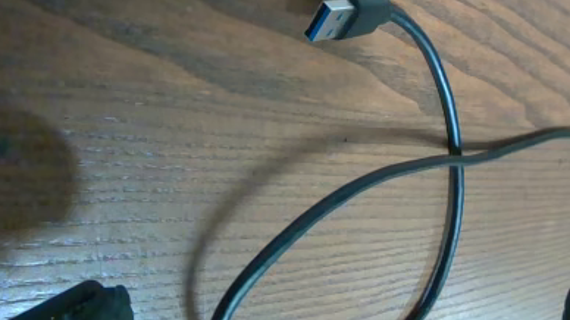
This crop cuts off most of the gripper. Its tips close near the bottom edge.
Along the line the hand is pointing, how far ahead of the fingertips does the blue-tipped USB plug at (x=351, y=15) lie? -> 7.3 cm
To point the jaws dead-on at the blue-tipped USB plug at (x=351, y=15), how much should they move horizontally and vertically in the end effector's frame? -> right by 0.1 cm / up by 4.3 cm
